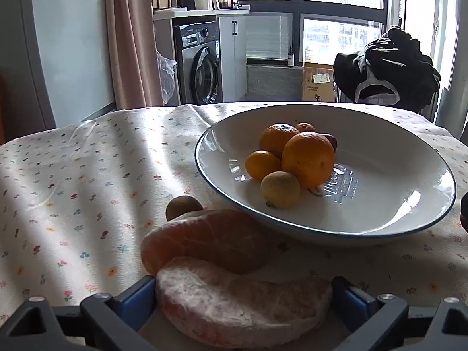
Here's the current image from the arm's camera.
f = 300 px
Q: Would pushing the large orange near column 309, row 153 toward the peeled pomelo segment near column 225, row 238 send it rightward in this image?
A: no
Q: If the items were listed from top to bottom as they appear in the image, would the peeled pomelo segment come after the large orange near column 309, row 153?
A: yes
Q: If the hand sits mid-frame, which side of it, left or right, has less room to spare because of the large orange near column 309, row 153?
A: right
Q: Which side of the white plate near column 389, row 187 would you tap to send it toward the middle of the picture, left or right?
A: right
Q: Viewed in portrait after a clockwise quarter-turn, does the white plate near column 389, row 187 lie toward the bottom or top?
A: bottom
